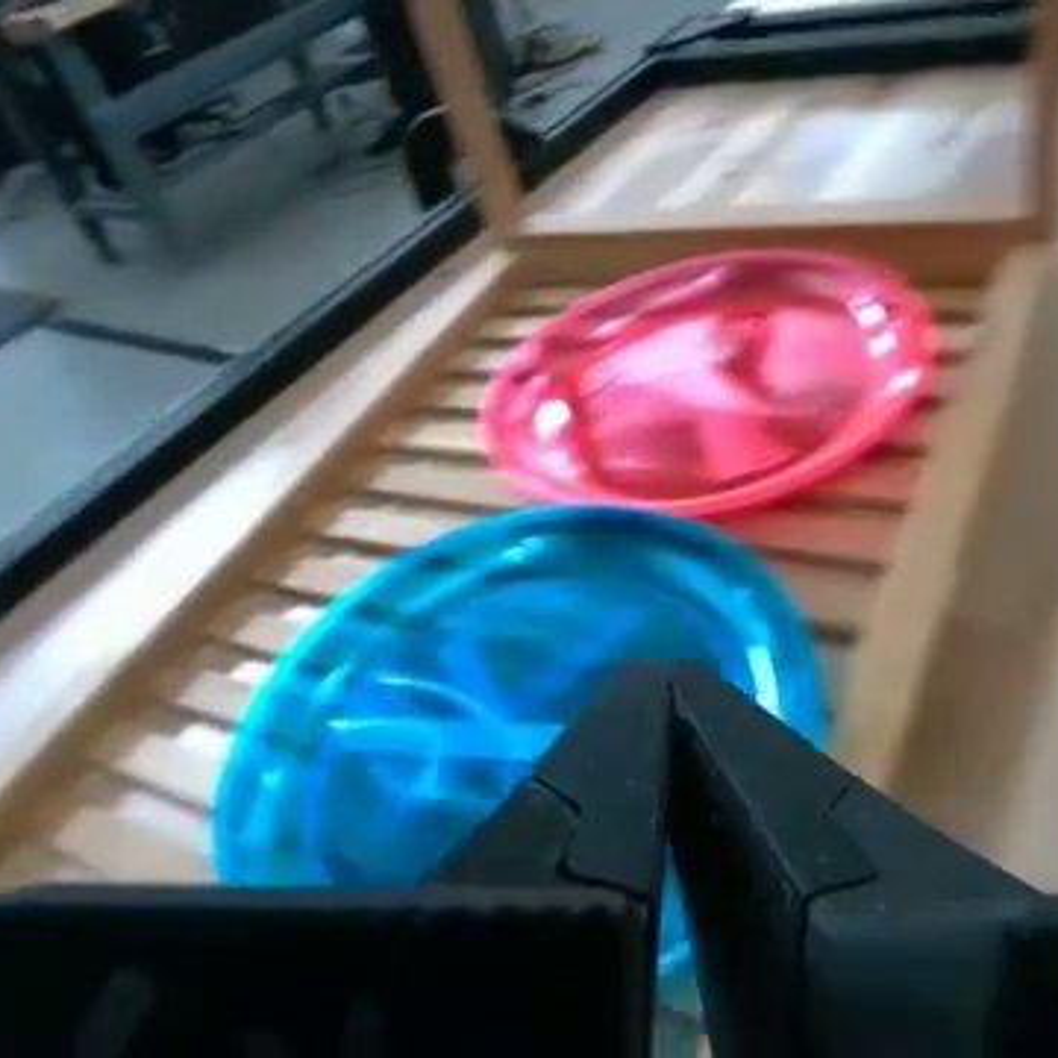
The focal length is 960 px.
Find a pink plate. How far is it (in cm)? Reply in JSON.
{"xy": [718, 377], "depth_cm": 36.3}
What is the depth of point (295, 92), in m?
3.650
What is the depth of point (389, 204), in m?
3.182
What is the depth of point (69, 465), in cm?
242.0
